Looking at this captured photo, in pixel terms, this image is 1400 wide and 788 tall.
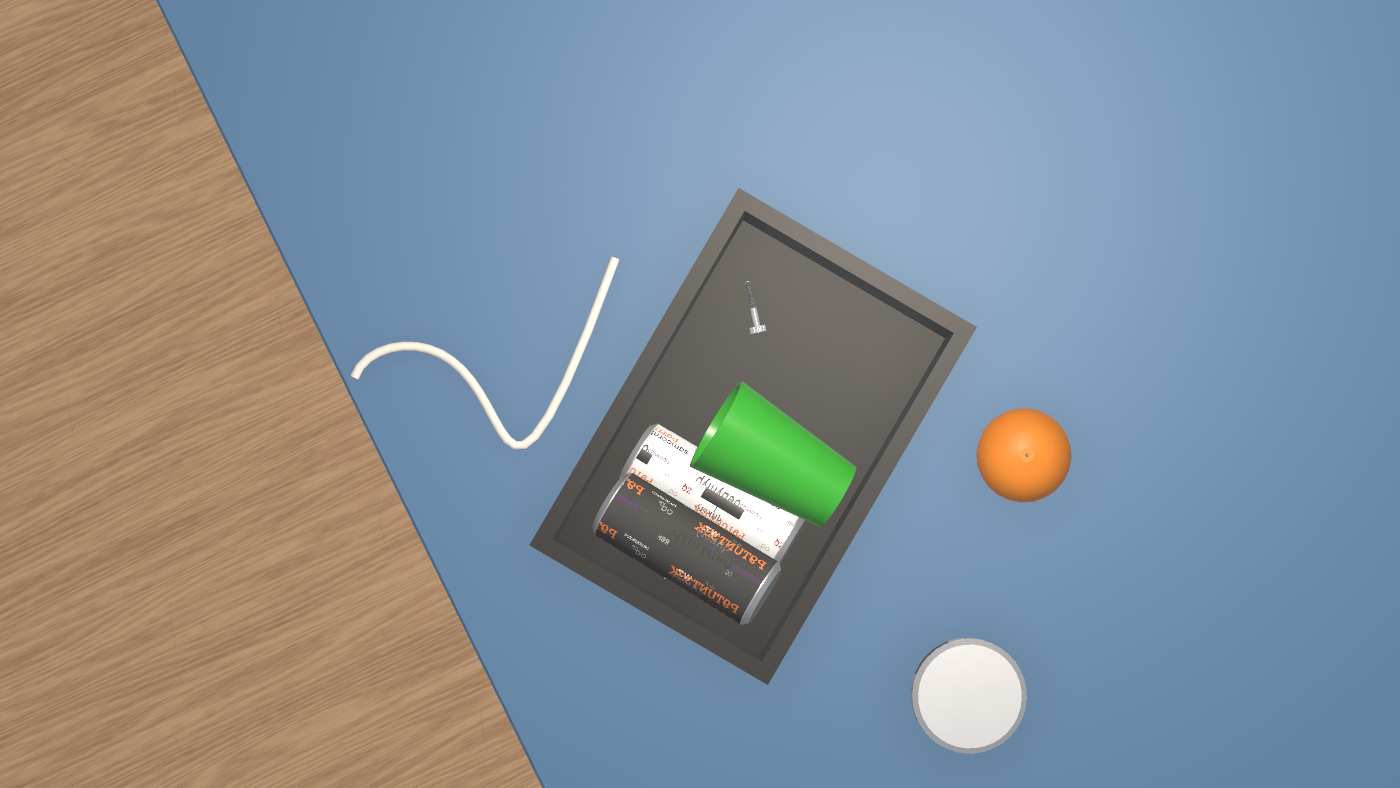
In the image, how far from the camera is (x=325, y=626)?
4.097m

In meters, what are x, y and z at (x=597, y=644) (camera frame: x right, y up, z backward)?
(-0.077, -0.188, -3.315)

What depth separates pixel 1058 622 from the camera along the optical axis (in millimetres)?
3315

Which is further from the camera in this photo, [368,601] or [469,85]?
[368,601]

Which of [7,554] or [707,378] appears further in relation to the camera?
[7,554]

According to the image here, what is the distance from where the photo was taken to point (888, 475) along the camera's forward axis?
3.198 m

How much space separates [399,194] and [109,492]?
34.45 inches

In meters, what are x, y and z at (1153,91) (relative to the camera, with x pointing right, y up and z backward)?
(0.341, 0.227, -3.323)

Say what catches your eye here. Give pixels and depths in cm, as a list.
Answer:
- bolt (754, 312): 330.9 cm

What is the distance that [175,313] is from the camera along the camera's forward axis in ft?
13.459

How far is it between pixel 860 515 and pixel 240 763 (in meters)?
1.078

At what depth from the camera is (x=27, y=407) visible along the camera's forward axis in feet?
13.454

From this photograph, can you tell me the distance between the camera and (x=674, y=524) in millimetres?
3195

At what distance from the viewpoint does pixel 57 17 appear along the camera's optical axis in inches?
161.73

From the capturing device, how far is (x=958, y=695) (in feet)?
10.759

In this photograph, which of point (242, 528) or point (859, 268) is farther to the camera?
point (242, 528)

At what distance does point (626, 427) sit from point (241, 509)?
87.0cm

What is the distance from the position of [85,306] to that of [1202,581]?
1251 millimetres
